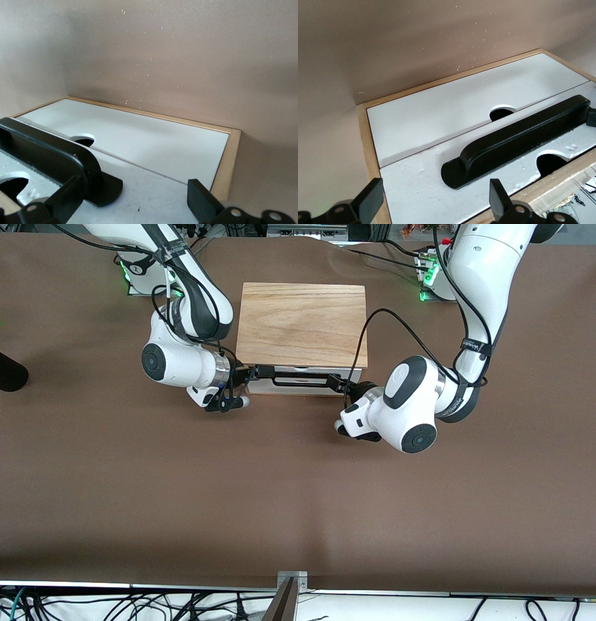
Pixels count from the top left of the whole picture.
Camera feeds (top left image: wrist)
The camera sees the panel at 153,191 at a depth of one hundred seventy millimetres.
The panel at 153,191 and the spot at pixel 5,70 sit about five hundred eighty-six millimetres from each other.
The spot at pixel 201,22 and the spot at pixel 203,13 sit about ten millimetres from each other.
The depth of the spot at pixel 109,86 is three hundred forty-four millimetres.
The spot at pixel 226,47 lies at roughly two hundred twenty millimetres from the camera.
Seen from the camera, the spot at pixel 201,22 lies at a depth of two hundred twenty-three millimetres.
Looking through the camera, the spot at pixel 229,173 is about one hundred ninety-eight millimetres away.
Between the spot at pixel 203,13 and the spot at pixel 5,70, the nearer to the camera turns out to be the spot at pixel 203,13.
